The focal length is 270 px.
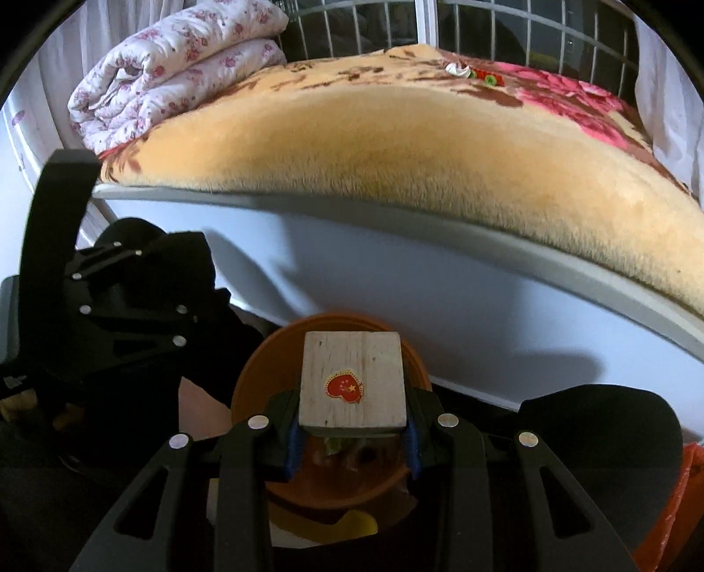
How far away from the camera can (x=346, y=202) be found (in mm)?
180

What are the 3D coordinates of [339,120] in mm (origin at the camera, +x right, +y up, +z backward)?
(-10, 117, -143)

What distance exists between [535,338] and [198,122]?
451 mm

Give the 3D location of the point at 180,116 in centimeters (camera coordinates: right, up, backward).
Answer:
(-27.2, 29.4, -27.9)

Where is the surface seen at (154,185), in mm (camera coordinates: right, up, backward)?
(-246, 147, -240)

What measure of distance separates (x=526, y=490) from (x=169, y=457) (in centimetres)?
9.4

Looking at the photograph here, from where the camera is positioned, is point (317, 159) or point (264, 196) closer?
point (317, 159)

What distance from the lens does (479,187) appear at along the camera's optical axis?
12.3cm

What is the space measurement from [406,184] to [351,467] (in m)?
0.439

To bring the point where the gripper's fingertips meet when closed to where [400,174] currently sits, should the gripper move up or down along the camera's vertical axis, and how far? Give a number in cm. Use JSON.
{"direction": "up", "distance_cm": 11.1}

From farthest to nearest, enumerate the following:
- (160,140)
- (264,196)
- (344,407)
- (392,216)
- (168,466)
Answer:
(160,140) > (264,196) > (392,216) > (344,407) > (168,466)

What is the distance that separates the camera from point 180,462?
5.2 centimetres

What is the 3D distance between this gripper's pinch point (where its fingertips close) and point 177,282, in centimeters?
12.4

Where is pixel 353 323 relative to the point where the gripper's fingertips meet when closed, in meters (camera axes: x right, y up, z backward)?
(-0.002, 0.013, -0.215)

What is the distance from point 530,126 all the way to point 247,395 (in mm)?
395

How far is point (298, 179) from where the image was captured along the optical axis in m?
0.172

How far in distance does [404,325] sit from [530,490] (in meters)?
0.309

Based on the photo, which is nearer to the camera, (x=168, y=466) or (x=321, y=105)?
(x=168, y=466)

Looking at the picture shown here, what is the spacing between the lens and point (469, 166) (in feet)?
0.393

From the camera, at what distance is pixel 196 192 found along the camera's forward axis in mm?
241

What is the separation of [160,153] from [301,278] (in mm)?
257

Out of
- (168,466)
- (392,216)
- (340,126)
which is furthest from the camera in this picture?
(392,216)

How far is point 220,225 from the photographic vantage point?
13.20 inches

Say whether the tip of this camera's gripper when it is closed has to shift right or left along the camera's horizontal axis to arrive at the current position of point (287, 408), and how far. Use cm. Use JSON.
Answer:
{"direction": "left", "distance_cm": 2.4}

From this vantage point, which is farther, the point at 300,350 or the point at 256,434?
the point at 300,350

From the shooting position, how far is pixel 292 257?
1.085 ft

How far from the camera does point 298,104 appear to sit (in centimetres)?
16.7
